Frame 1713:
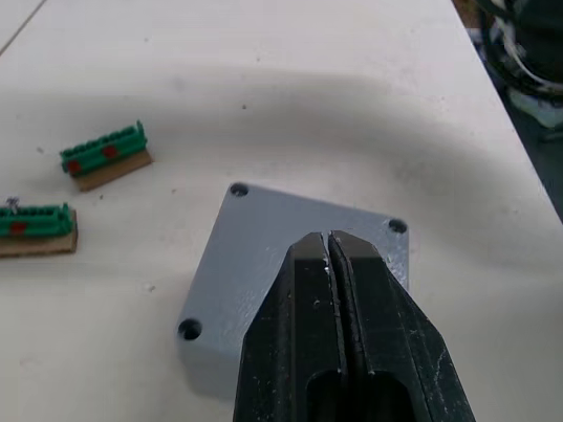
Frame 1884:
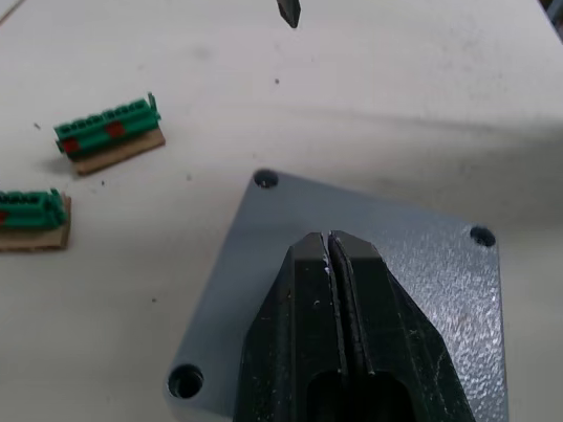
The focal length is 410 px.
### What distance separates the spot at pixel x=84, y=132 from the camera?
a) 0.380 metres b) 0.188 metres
b) 0.188 metres

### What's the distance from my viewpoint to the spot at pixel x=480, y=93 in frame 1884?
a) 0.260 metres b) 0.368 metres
a) 0.260 metres

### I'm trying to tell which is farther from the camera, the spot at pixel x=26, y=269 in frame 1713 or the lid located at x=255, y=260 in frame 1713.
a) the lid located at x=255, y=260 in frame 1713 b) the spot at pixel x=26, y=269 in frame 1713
b) the spot at pixel x=26, y=269 in frame 1713

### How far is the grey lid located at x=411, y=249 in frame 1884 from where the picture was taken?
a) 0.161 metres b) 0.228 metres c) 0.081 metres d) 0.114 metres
d) 0.114 metres

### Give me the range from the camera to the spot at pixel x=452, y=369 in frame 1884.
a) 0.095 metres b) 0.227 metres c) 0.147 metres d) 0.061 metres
d) 0.061 metres

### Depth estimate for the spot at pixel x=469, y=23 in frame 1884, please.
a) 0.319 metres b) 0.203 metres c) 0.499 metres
a) 0.319 metres

